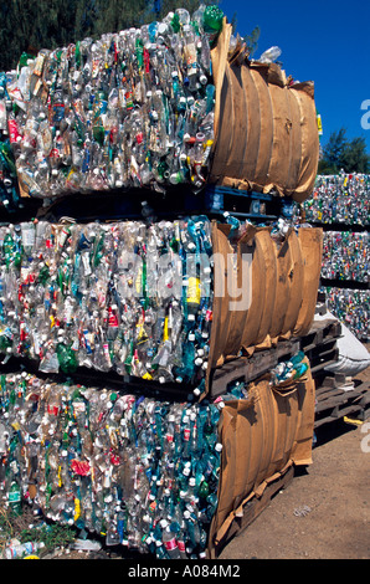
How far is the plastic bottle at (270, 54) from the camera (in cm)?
363.9
